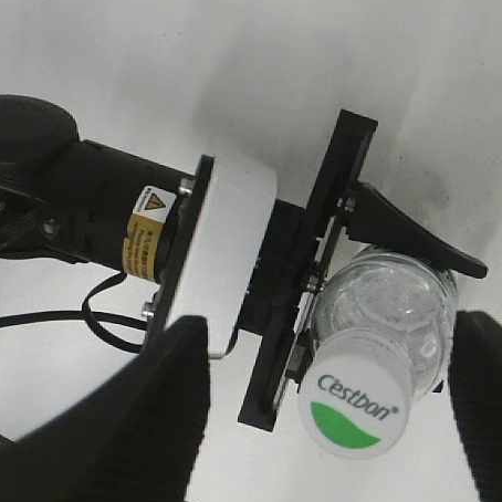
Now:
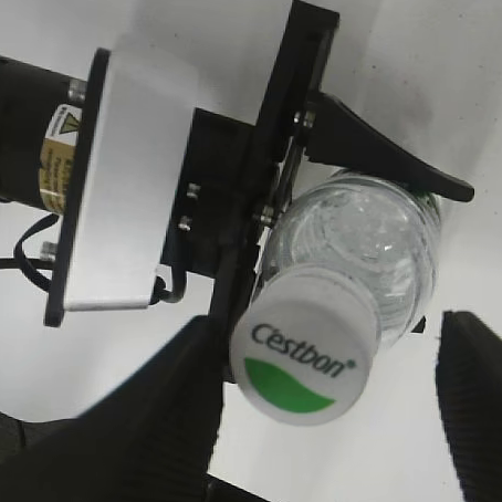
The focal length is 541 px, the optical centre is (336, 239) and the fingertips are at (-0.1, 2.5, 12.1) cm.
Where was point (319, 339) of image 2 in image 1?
[369, 389]
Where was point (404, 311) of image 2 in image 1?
[429, 370]
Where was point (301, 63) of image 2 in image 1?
[345, 159]
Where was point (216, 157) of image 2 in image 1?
[273, 234]
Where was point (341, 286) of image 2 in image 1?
[385, 348]
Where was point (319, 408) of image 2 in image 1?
[367, 445]
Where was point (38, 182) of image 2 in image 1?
[122, 249]
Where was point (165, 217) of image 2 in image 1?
[245, 285]
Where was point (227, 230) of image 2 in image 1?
[279, 296]
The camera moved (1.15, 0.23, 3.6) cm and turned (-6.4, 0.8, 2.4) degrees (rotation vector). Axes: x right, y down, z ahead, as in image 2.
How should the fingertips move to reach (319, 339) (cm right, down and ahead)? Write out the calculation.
In image 1: (369, 389)
Lens distortion: small
Corrected for the turn = (369, 389) rotated by (6.4, -0.8, -2.4) degrees = (366, 324)
Shift in x = 366 - 319 = 47 px
Pixels from centre = 366 - 336 = 30 px
Depth = (focal length * move right - pixels from centre * move ahead) / shift = (541 * 1.15 - 30 * 3.6) / 47 = (622.15 - 108) / 47 = 514.15 / 47 = 10.9 cm
Right of the camera = (x - centre x) * depth / focal length = (319 - 336) * 10.9 / 541 = -0.3 cm
Down from the camera = (y - centre y) * depth / focal length = (339 - 239) * 10.9 / 541 = 2.0 cm
Offset = (right, down, depth) - fingertips = (-0.3, 2.0, 10.9) - (-0.1, 2.5, 12.1) = (-0.2, -0.5, -1.2) cm
Is that point where the fingertips would close? yes
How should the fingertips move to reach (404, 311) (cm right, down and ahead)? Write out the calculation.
In image 1: (429, 370)
Lens distortion: small
Corrected for the turn = (429, 370) rotated by (6.4, -0.8, -2.4) degrees = (423, 304)
Shift in x = 423 - 404 = 19 px
Pixels from centre = 423 - 336 = 87 px
Depth = (focal length * move right - pixels from centre * move ahead) / shift = (541 * 1.15 - 87 * 3.6) / 19 = (622.15 - 313.2) / 19 = 308.95 / 19 = 16.3 cm
Right of the camera = (x - centre x) * depth / focal length = (404 - 336) * 16.3 / 541 = 2.0 cm
Down from the camera = (y - centre y) * depth / focal length = (311 - 239) * 16.3 / 541 = 2.2 cm
Offset = (right, down, depth) - fingertips = (2.0, 2.2, 16.3) - (-0.1, 2.5, 12.1) = (2.1, -0.3, 4.2) cm
Is that point where the fingertips would close? no
